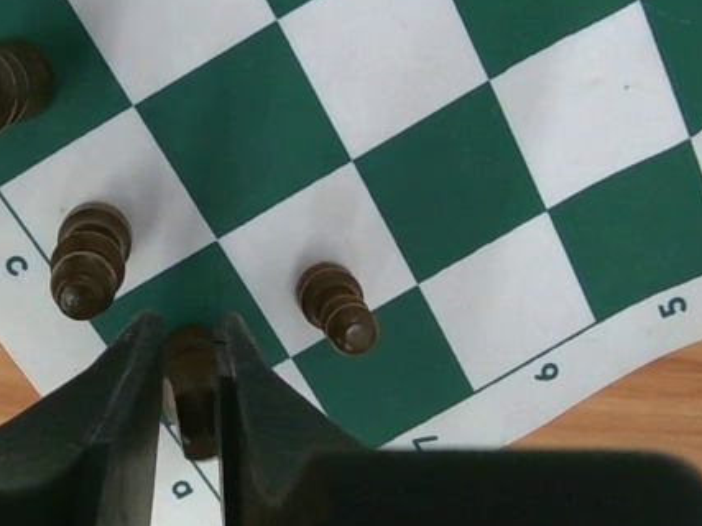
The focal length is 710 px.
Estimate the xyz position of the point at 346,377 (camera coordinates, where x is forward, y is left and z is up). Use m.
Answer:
(0.190, 0.002, -0.030)

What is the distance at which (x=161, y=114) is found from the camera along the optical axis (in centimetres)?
15.5

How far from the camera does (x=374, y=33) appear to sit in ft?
0.534

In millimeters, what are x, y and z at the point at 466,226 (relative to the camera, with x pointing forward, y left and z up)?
(185, -28, 9)

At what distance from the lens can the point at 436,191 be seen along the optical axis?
180 mm

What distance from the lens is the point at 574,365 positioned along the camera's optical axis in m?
0.208

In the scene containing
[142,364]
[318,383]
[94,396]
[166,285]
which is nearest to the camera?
[94,396]

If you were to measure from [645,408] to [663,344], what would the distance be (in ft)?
0.068

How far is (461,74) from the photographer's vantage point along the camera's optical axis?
0.172 m

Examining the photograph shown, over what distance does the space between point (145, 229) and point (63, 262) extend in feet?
0.121

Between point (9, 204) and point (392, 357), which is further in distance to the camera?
point (392, 357)

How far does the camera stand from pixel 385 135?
17.1 cm

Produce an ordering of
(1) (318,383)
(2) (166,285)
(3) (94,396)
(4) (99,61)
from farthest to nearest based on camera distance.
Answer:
(1) (318,383), (2) (166,285), (4) (99,61), (3) (94,396)

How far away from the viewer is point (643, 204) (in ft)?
0.642

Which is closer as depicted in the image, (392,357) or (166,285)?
(166,285)

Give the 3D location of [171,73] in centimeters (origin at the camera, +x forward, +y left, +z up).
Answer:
(15.3, 4.0, 4.3)

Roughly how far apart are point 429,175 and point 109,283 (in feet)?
0.278

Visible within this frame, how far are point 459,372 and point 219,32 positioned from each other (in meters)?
0.108

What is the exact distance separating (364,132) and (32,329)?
0.093m

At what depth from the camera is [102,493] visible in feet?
0.262

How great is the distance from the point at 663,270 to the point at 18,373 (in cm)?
16.9

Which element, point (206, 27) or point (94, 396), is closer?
point (94, 396)

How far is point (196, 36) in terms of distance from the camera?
0.152m
